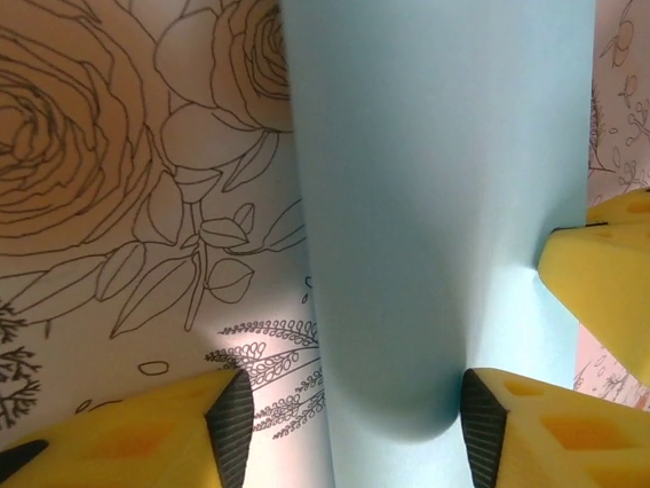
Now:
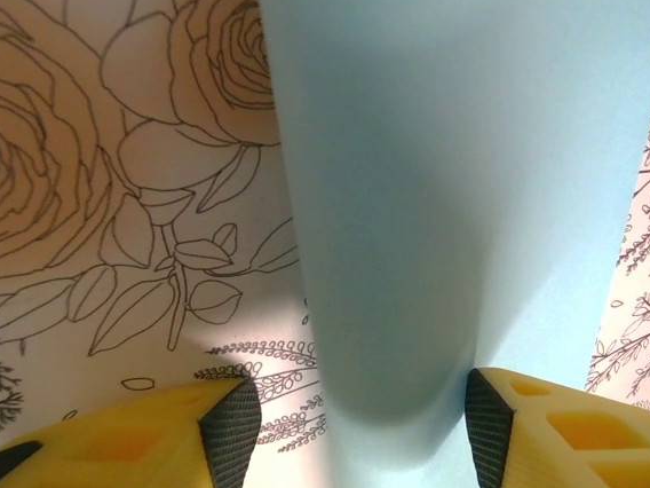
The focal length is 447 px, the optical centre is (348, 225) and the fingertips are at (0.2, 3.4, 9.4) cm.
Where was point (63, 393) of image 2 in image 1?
[80, 380]
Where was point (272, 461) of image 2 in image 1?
[269, 447]
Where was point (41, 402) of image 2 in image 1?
[57, 392]
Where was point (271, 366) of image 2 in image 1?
[273, 346]
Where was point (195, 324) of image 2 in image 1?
[211, 304]
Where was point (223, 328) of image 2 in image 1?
[235, 307]
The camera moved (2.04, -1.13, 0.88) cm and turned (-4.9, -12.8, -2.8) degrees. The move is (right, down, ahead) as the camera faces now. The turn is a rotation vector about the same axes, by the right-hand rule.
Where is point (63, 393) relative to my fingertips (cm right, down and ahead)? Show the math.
Same point in image 1: (80, 380)
Lens distortion: small
Without the rotation = (80, 380) rotated by (4.9, 12.8, 2.8) degrees = (201, 316)
Disparity in x = 201 − 63 = 138 px
Pixels from centre = 201 − 348 = -147 px
Depth = (focal length × move right − pixels from centre × move ahead) / disparity = (447 × 2.04 − (-147) × 0.88) / 138 = (911.88 − (-129.36)) / 138 = 1041.24 / 138 = 7.5 cm
Right of the camera = (x − centre x) × depth / focal length = (63 − 348) × 7.5 / 447 = -4.8 cm
Down from the camera = (y − centre y) × depth / focal length = (393 − 225) × 7.5 / 447 = 2.8 cm
From the fingertips = (right, down, depth) − fingertips = (-4.8, 2.8, 7.5) − (0.2, 3.4, 9.4) = (-5.0, -0.6, -1.9) cm
Between the fingers? no
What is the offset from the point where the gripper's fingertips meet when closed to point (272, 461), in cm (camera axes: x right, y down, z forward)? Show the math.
Same point in image 1: (269, 447)
Lens distortion: small
Without the rotation = (269, 447) rotated by (4.9, 12.8, 2.8) degrees = (361, 397)
Disparity in x = 361 − 272 = 89 px
Pixels from centre = 361 − 348 = 13 px
Depth = (focal length × move right − pixels from centre × move ahead) / disparity = (447 × 2.04 − 13 × 0.88) / 89 = (911.88 − 11.44) / 89 = 900.44 / 89 = 10.1 cm
Right of the camera = (x − centre x) × depth / focal length = (272 − 348) × 10.1 / 447 = -1.7 cm
Down from the camera = (y − centre y) × depth / focal length = (461 − 225) × 10.1 / 447 = 5.3 cm
From the fingertips = (right, down, depth) − fingertips = (-1.7, 5.3, 10.1) − (0.2, 3.4, 9.4) = (-1.9, 1.9, 0.7) cm
Between the fingers? no
